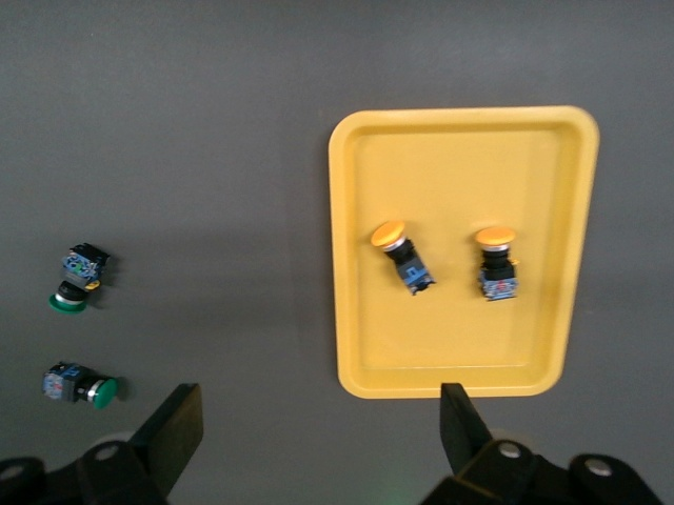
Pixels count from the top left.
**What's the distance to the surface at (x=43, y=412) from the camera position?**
561 millimetres.

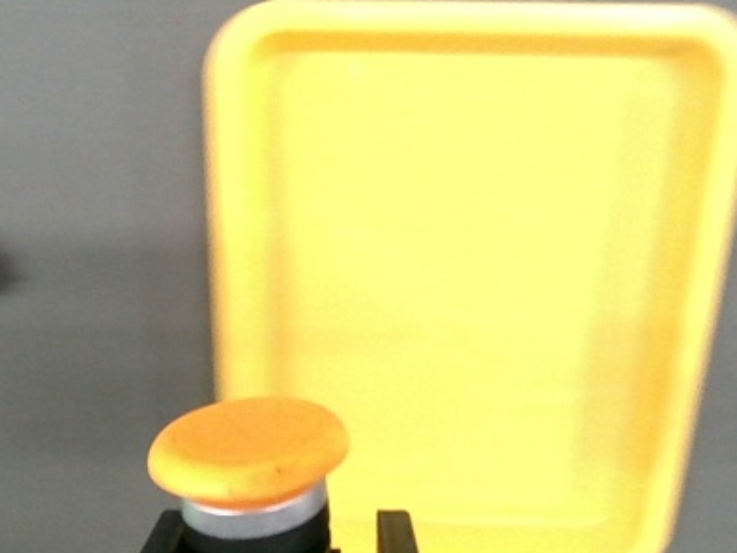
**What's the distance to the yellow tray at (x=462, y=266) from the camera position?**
415 millimetres.

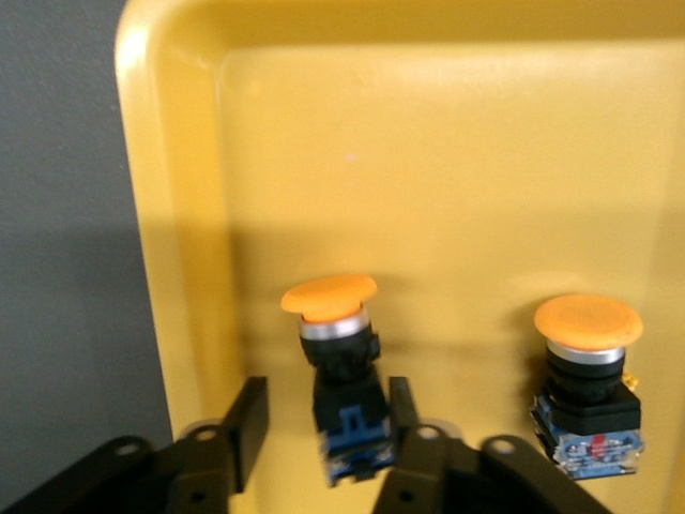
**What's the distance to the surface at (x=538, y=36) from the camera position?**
154 millimetres.

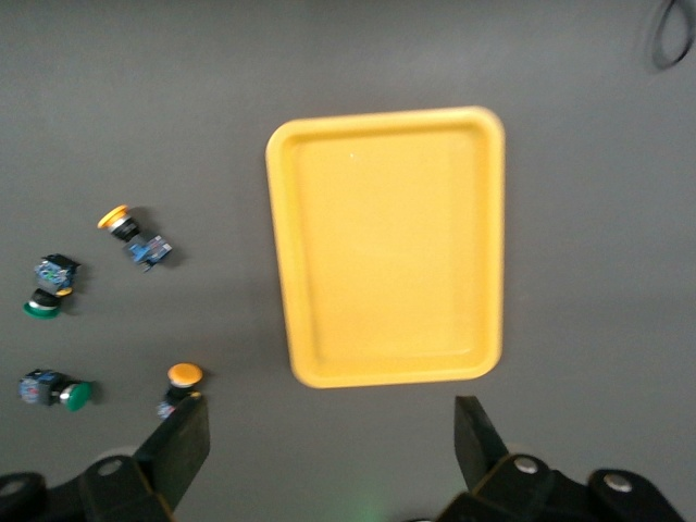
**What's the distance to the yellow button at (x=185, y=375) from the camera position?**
562 millimetres.

